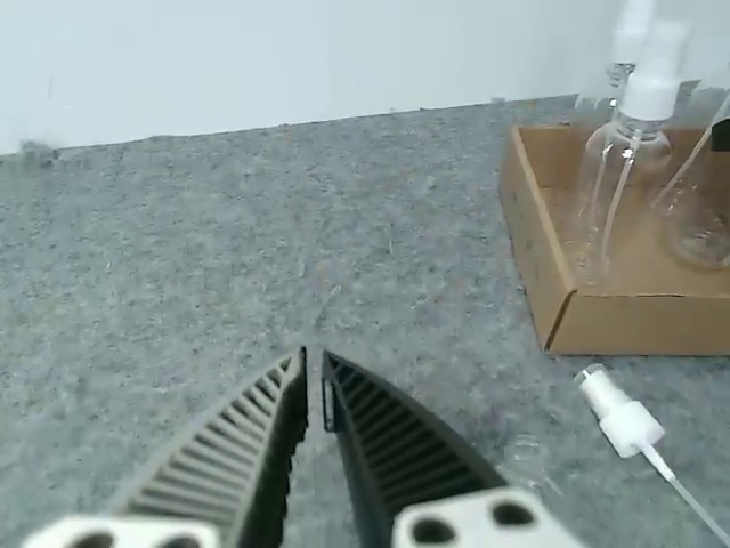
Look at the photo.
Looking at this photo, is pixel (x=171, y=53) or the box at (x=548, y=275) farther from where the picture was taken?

pixel (x=171, y=53)

